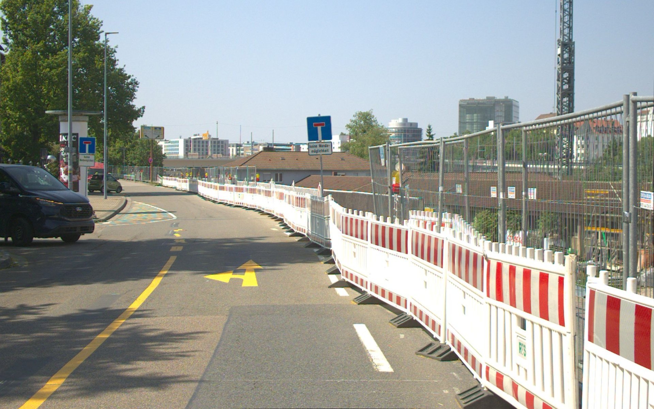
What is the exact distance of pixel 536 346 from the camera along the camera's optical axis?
660cm

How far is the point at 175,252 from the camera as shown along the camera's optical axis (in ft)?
79.9

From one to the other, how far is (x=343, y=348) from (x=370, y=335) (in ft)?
2.83

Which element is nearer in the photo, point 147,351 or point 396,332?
point 147,351

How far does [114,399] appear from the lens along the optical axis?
8232mm

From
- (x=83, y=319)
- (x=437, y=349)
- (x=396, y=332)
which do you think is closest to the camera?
(x=437, y=349)

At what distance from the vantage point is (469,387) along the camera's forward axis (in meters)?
8.82

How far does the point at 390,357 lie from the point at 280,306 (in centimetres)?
423

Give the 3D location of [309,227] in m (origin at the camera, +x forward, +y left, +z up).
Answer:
(28.78, 0.39, -0.66)

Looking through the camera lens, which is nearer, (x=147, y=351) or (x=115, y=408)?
(x=115, y=408)

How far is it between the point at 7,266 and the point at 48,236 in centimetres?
573

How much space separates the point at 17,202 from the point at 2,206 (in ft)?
2.04

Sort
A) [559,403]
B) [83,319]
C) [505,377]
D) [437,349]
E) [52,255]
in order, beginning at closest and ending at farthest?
[559,403], [505,377], [437,349], [83,319], [52,255]

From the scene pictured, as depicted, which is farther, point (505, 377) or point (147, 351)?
point (147, 351)

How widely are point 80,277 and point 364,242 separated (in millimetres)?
6201

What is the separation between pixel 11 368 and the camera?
9.98m

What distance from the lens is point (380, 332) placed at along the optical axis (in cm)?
1186

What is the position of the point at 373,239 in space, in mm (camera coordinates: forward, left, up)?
(14737, -611, -494)

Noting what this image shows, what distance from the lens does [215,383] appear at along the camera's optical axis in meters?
8.86

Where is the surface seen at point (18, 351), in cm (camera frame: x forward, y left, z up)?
(1081, 284, -139)

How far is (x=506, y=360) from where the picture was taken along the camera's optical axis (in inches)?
295

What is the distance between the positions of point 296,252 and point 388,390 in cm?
1507

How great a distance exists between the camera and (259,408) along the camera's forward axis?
789 centimetres
